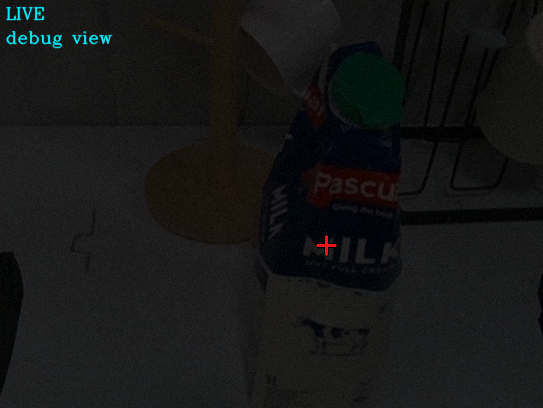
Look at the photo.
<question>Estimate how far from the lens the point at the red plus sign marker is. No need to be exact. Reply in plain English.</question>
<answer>0.28 m, roughly.</answer>
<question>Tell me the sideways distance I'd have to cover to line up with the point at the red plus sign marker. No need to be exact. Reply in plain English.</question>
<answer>That's 0.04 m to the right.</answer>
